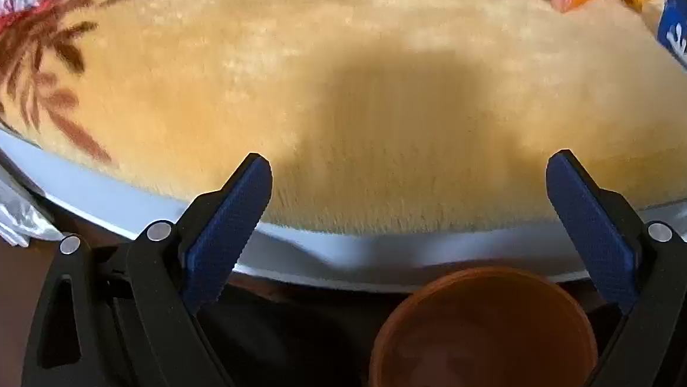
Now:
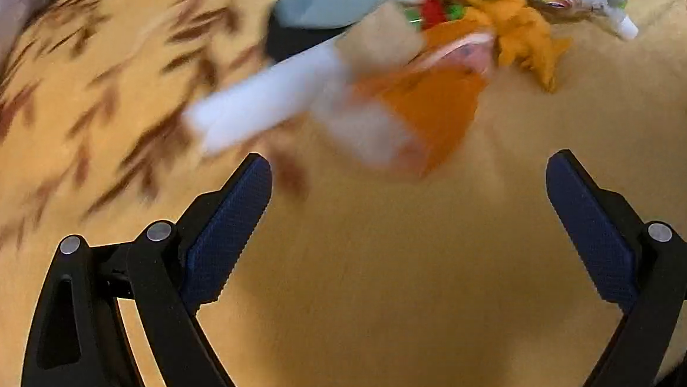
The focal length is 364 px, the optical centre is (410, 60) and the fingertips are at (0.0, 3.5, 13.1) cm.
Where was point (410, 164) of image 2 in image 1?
[562, 0]
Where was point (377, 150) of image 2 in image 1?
out of view
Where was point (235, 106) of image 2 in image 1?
out of view
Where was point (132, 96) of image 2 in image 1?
out of view
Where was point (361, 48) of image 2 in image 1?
out of view
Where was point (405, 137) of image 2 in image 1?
out of view
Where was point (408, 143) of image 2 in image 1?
out of view
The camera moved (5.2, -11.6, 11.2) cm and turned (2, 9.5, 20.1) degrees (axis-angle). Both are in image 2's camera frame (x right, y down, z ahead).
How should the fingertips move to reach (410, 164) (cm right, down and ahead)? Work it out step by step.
In image 1: (562, 0)
Lens distortion: too large to triangulate
Depth ≈ 16.2 cm
Right of the camera ≈ 0.0 cm
Down from the camera ≈ 4.8 cm
From the fingertips = (right, down, depth) − fingertips = (0.0, 4.8, 16.2) − (0.0, 3.5, 13.1) = (0.0, 1.3, 3.1) cm
If I closed now, would that point be between the fingertips? no
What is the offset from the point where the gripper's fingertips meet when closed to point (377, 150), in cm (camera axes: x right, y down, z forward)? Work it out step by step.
In image 1: out of view, so can't triangulate
Depth ≈ 16.1 cm
Right of the camera = (x − centre x) × depth / focal length = (377 − 410) × 16.1 / 364 = -1.5 cm
Down from the camera = (y − centre y) × depth / focal length = (150 − 60) × 16.1 / 364 = 4.0 cm
From the fingertips = (right, down, depth) − fingertips = (-1.5, 4.0, 16.1) − (0.0, 3.5, 13.1) = (-1.5, 0.5, 3.0) cm
If I closed now, would that point be between the fingertips? no
